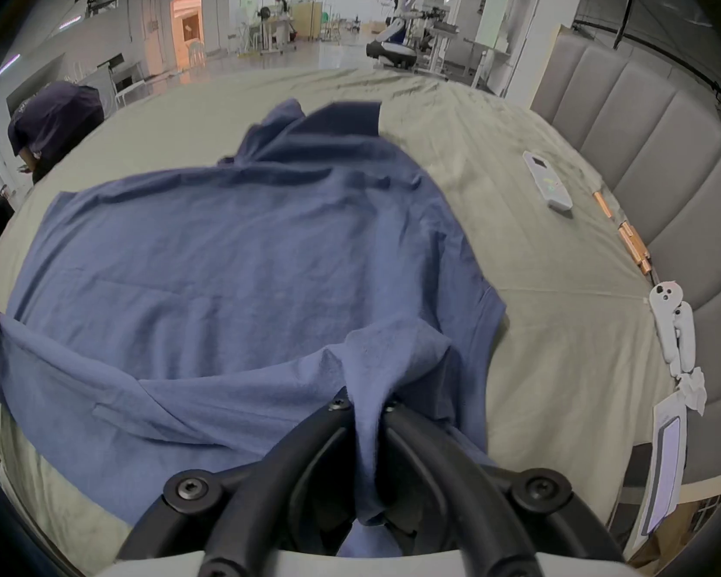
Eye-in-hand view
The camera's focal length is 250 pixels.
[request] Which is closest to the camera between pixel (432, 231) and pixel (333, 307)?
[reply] Pixel (333, 307)
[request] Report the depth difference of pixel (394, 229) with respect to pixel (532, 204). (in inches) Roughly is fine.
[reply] -2 inches
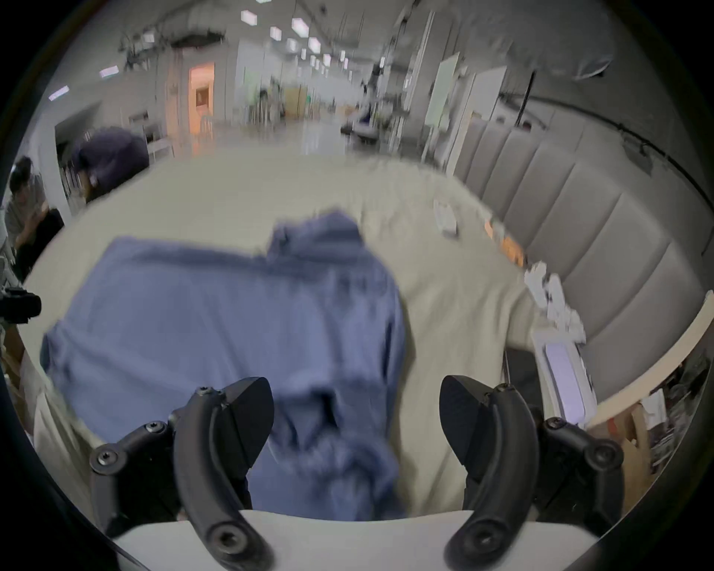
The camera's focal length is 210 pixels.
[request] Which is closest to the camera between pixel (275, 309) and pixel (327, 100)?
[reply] Pixel (275, 309)
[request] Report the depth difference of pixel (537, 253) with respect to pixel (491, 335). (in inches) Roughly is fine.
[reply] 6 inches
